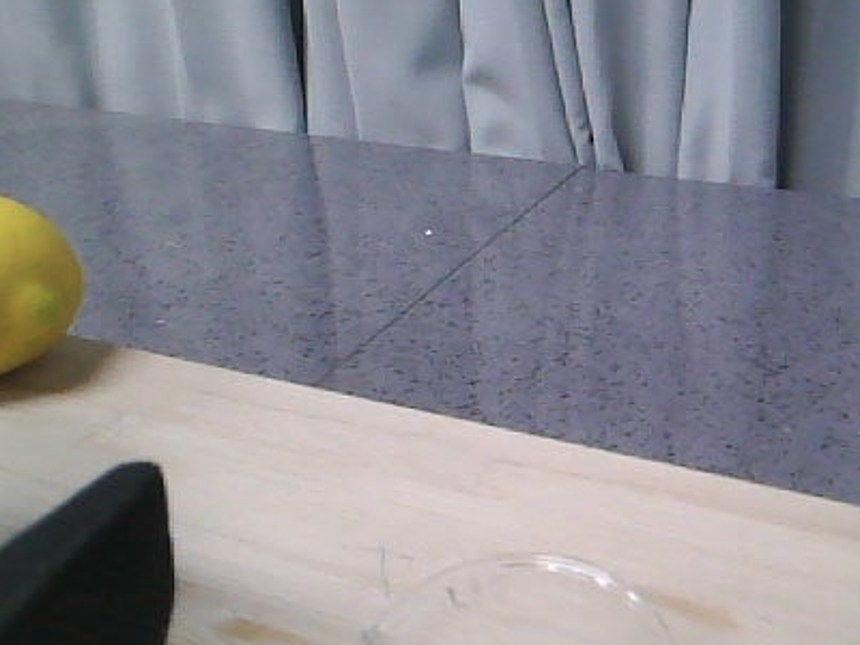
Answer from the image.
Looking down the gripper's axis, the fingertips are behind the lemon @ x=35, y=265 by 23.1 cm.
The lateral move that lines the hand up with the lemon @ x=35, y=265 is 17.0 cm left.
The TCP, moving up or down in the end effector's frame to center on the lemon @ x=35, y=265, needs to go 5.9 cm down.
